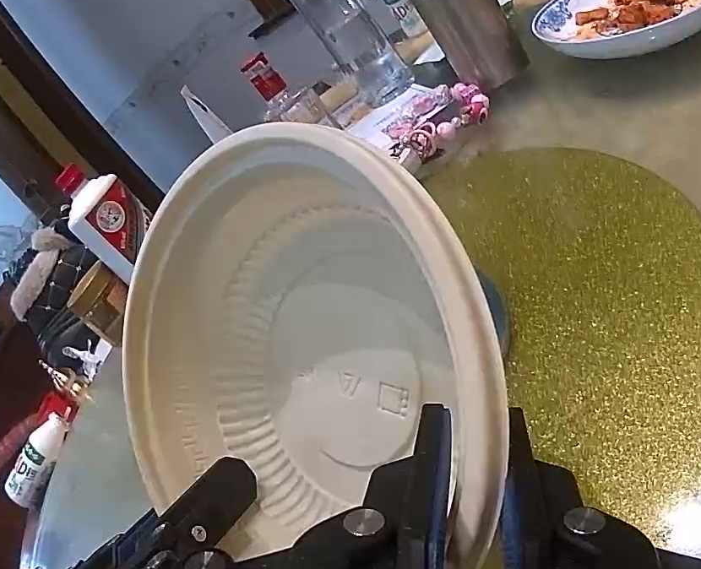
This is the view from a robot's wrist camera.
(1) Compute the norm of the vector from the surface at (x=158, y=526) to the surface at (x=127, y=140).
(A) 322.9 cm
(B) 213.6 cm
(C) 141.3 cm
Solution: (B)
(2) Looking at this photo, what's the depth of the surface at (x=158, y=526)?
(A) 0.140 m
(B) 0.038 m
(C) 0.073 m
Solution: (A)
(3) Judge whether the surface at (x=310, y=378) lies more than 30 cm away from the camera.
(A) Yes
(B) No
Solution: (B)
